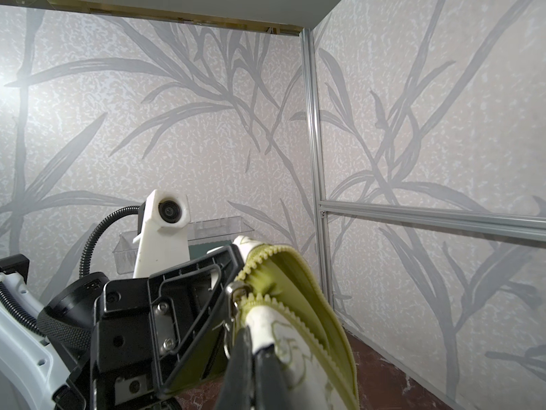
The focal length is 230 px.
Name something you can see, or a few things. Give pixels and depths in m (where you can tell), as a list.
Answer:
- metal zipper slider (235, 288): 0.105 m
- olive-green zipper teeth (288, 316)

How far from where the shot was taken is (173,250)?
19.4cm

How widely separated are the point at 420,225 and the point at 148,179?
0.706 metres

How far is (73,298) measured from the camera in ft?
0.598

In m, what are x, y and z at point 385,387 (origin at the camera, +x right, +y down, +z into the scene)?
(0.266, 0.410, 0.578)

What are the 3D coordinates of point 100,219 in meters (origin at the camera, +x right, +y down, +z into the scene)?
(-0.462, 0.035, 0.572)

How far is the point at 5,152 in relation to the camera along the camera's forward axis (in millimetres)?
478

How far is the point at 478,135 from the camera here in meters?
0.465

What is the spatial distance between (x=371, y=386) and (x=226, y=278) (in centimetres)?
65.5

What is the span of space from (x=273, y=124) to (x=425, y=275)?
0.580 m

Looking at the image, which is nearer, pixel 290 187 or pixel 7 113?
pixel 7 113

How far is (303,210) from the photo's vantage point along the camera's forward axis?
2.810 feet

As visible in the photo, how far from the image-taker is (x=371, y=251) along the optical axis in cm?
71.6

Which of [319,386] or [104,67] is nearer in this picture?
[319,386]

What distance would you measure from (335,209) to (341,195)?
0.158 feet

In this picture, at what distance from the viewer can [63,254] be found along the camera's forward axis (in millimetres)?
539

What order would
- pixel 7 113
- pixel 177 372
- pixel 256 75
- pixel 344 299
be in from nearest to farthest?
pixel 177 372, pixel 7 113, pixel 256 75, pixel 344 299

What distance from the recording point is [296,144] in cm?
82.7
